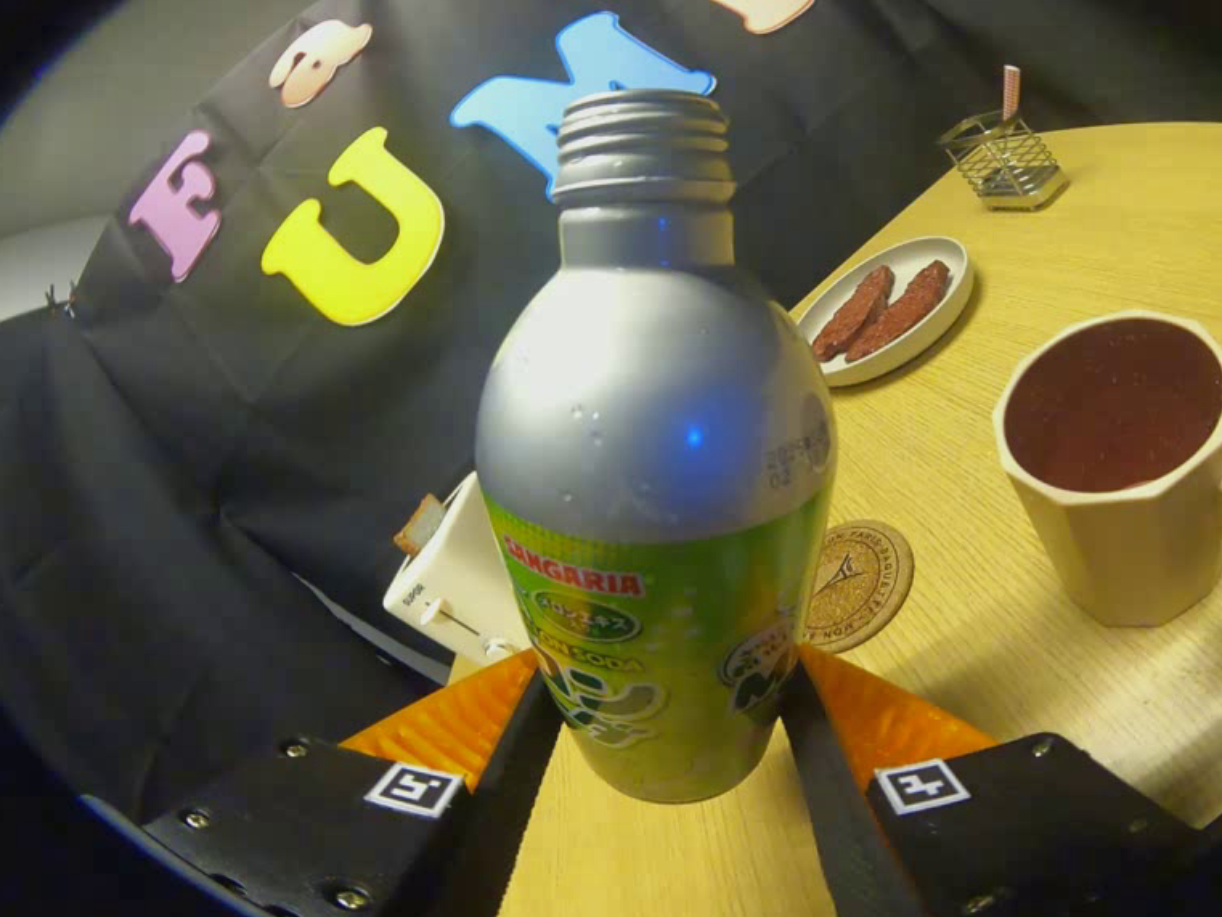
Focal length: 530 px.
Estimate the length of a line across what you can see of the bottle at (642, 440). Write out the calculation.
True size ~ 6.0 cm
Edges: (479, 407), (832, 480)
Size in pixels = sqrt((832 - 479)**2 + (480 - 407)**2) = 360 px
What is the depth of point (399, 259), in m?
0.633
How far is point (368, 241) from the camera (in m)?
0.615
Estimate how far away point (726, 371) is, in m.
0.074
